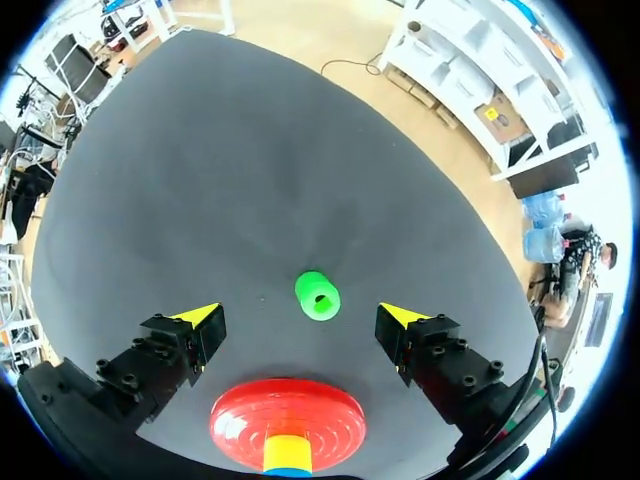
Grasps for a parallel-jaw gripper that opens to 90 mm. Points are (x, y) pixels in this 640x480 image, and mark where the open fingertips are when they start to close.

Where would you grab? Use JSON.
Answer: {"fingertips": [[287, 304], [342, 276]]}

